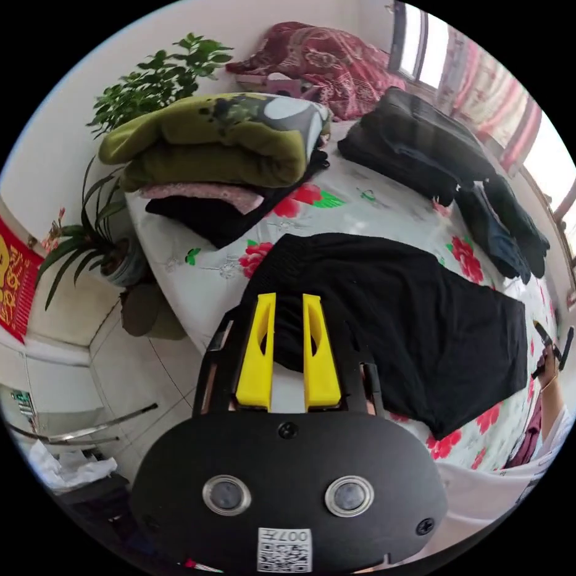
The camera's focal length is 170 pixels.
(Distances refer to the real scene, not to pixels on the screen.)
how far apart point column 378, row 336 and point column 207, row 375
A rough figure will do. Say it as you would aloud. twenty-three centimetres
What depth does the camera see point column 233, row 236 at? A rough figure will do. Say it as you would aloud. twenty-seven centimetres
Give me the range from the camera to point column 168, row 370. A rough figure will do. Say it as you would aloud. eighty-four centimetres
